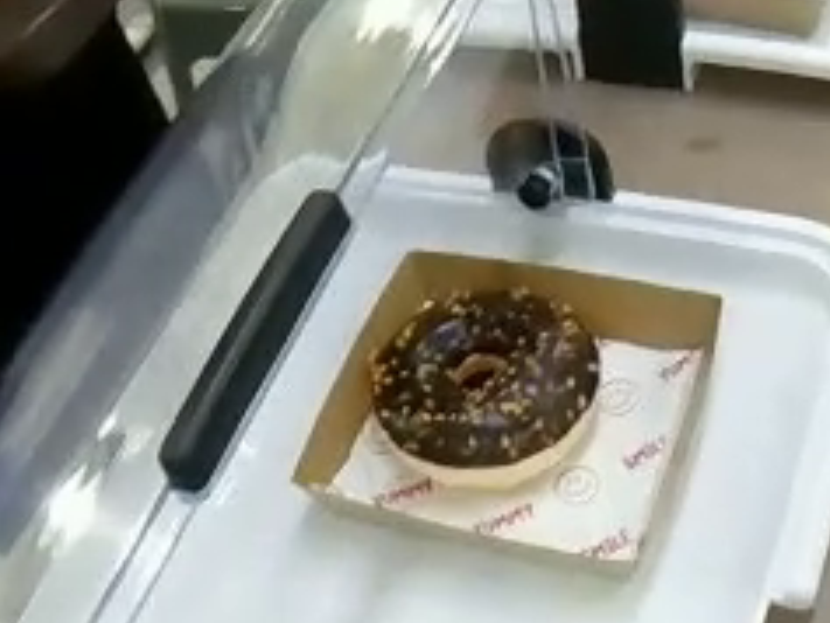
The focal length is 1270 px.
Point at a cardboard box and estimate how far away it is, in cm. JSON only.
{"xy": [597, 509], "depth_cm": 48.2}
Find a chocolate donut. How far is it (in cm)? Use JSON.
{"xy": [485, 383], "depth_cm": 49.5}
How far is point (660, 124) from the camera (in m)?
0.608
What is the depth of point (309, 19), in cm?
43.5
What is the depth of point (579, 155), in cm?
52.2
